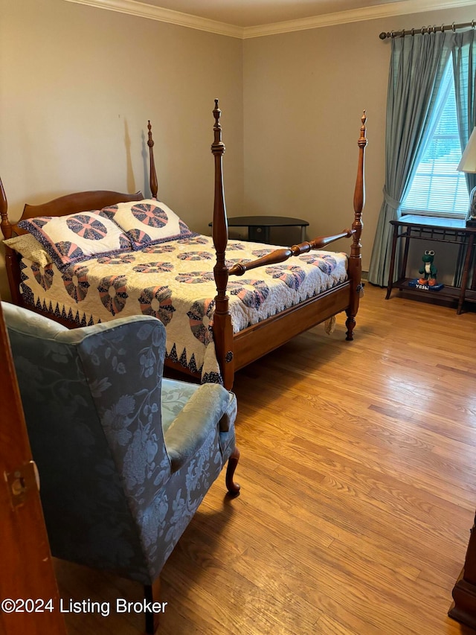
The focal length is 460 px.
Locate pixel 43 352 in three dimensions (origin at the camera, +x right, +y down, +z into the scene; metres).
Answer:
(-0.42, 0.07, 0.99)

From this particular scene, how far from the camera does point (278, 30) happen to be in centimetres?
470

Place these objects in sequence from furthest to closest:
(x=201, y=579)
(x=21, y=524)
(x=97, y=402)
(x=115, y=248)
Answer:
(x=115, y=248), (x=201, y=579), (x=97, y=402), (x=21, y=524)

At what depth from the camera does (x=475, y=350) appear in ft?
10.8

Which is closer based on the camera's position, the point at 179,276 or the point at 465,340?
the point at 179,276

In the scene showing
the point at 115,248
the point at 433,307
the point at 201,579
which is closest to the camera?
the point at 201,579

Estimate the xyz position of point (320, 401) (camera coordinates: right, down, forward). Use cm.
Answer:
(48, 48, 268)

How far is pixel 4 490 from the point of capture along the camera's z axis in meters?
0.69

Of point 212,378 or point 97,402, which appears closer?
point 97,402

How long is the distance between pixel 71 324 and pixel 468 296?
3197 millimetres

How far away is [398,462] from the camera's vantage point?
2154mm

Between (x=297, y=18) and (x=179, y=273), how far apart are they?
321cm

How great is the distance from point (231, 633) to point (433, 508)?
959 mm

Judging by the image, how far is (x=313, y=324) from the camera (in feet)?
10.3

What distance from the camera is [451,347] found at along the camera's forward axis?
11.0 feet

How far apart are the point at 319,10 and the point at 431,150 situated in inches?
63.4

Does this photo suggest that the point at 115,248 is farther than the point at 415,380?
Yes

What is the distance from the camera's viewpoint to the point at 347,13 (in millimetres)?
4223

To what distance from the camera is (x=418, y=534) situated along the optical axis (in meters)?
1.77

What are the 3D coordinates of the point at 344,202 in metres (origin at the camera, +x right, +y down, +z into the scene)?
(1.10, -1.18, 4.77)

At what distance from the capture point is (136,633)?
4.62ft

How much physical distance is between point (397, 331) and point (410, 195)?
1.59 metres

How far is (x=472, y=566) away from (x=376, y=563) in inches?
14.2
